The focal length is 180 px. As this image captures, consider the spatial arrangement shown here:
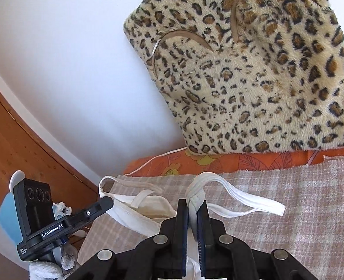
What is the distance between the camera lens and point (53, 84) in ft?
2.04

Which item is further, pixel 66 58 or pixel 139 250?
pixel 66 58

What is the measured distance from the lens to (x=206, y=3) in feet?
0.69

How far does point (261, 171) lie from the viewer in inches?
10.01

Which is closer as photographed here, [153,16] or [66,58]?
[153,16]

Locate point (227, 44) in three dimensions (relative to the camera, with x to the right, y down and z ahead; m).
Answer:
(0.082, -0.150, 0.239)

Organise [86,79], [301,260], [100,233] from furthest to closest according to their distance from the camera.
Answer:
1. [86,79]
2. [100,233]
3. [301,260]

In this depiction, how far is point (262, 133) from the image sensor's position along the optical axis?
261 millimetres

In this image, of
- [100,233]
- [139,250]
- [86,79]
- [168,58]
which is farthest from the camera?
[86,79]

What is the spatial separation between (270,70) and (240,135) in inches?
4.94

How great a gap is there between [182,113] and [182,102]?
0.03 metres

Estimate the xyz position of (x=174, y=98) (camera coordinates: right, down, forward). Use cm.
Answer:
(0.5, -8.7, 36.1)

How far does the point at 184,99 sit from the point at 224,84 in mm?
94

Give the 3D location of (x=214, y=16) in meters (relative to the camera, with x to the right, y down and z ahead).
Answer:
(0.059, -0.193, 0.221)

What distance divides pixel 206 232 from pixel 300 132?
0.743 ft

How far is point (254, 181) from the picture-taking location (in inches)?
9.79

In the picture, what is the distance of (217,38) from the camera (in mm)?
243

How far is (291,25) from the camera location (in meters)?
0.16

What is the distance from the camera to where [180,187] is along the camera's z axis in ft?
1.17

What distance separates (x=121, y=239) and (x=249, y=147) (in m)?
0.33

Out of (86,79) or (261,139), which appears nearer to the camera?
(261,139)

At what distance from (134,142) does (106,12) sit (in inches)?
18.39

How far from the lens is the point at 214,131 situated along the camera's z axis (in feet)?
1.09
